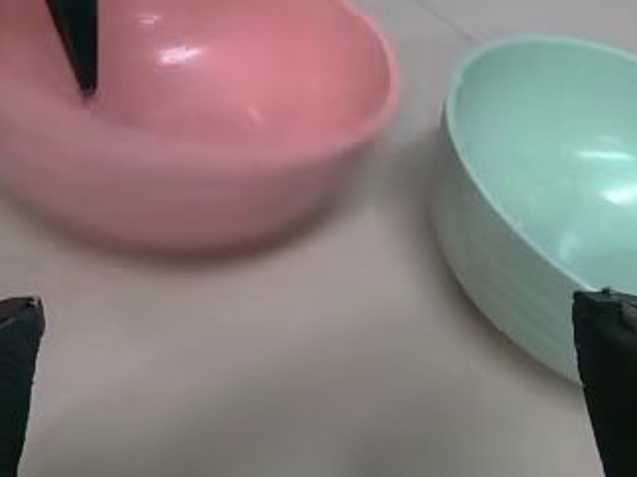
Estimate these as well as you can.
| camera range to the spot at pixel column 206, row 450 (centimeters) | 19.4 |
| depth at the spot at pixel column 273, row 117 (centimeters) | 27.3 |
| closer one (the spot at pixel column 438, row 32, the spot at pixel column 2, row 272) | spot at pixel column 2, row 272 |
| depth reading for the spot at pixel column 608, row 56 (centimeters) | 28.0 |
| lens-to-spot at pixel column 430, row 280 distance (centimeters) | 25.8 |
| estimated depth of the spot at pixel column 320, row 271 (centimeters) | 24.6 |
